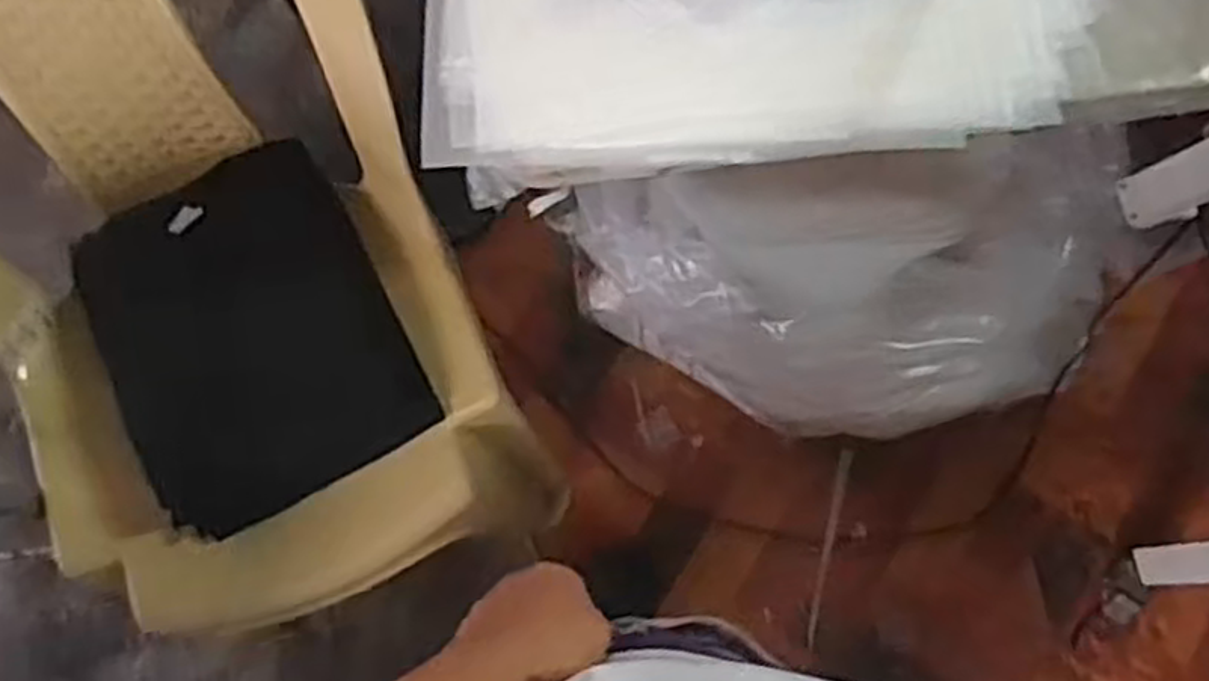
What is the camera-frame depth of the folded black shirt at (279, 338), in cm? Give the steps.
Opposite edges: (166, 194), (315, 495)
Physical size across the view ≈ 28.5 cm
Size in the image = √((315 - 166)² + (495 - 194)²) = 336 px
Focal length ≈ 1060 px
Depth = focal length × physical size / size in the image = 1060 × 28.5 / 336 = 89.9 cm
